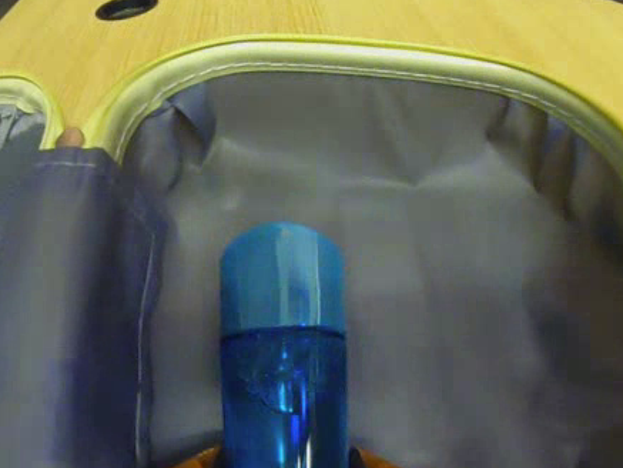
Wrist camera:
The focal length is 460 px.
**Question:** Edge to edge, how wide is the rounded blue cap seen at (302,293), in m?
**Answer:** 0.040 m.

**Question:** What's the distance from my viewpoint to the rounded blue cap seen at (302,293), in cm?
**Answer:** 14.4 cm.

